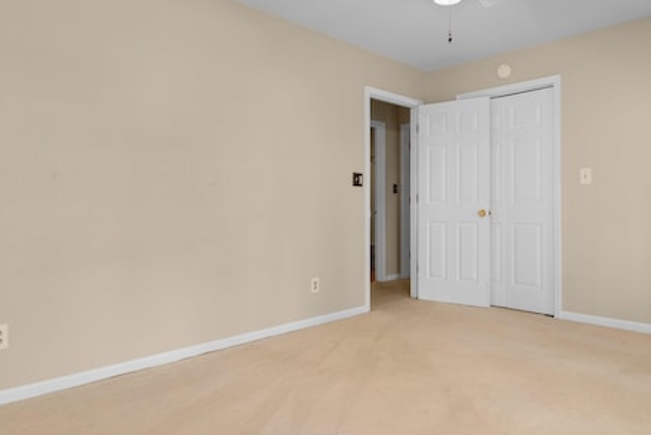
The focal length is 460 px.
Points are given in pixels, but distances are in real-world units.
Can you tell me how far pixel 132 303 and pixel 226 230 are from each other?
755mm

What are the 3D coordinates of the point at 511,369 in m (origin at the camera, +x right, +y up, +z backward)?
(1.13, -0.92, -2.72)

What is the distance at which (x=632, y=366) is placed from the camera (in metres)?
2.71

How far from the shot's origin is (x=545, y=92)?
3.99 metres

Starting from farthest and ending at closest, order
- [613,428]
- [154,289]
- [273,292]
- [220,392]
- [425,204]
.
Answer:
[425,204] > [273,292] > [154,289] > [220,392] > [613,428]

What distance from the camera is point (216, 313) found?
3.30m

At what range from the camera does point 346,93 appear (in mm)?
4146

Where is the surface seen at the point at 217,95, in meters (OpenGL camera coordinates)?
(-0.75, 0.87, -3.28)

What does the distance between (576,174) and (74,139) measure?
3.75 metres

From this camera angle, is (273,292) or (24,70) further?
(273,292)

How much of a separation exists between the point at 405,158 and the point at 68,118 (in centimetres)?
411

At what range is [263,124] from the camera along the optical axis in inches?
140

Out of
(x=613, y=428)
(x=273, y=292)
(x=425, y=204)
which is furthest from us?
(x=425, y=204)

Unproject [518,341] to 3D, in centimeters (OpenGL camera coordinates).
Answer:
(142, -90, -328)

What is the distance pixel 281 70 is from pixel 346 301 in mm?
2062

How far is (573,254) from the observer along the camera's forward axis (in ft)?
12.6

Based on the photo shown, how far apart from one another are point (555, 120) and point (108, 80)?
352cm

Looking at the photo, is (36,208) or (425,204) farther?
(425,204)

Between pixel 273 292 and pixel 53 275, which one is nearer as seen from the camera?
pixel 53 275

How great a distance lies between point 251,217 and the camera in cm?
348

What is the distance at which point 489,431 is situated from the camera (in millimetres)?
1997

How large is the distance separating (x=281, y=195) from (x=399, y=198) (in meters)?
2.69

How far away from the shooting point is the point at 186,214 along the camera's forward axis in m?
3.15
